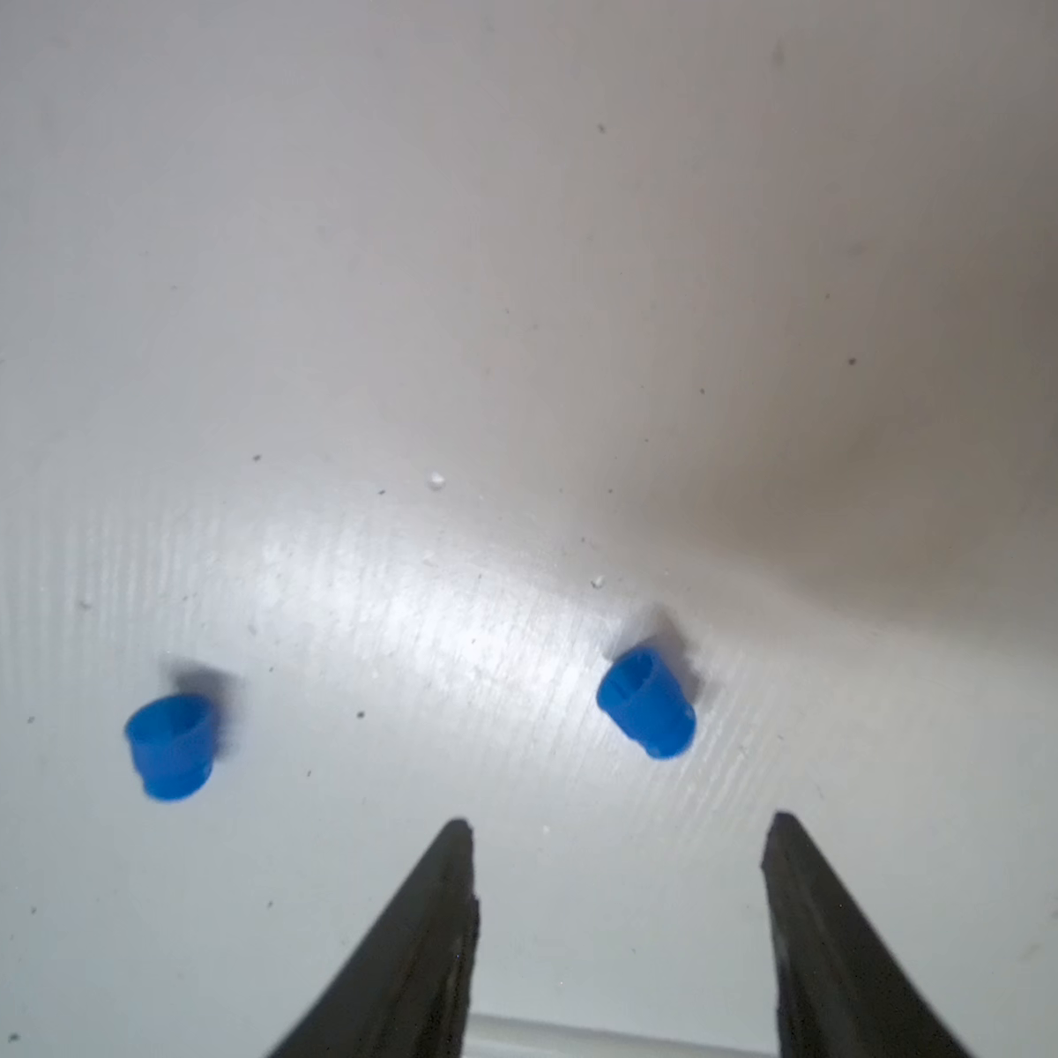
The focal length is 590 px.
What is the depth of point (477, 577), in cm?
13.6
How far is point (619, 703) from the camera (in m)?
0.128
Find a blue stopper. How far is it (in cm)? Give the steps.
Position in the image: (643, 699)
Edge pixels: (612, 664), (690, 742)
Apparent size = √((690 - 612)² + (742 - 664)²) = 110 px
True size ≈ 2.3 cm
Depth = focal length × true size / apparent size = 590 × 2.3 / 110 = 12.3 cm
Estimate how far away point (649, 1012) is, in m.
0.170
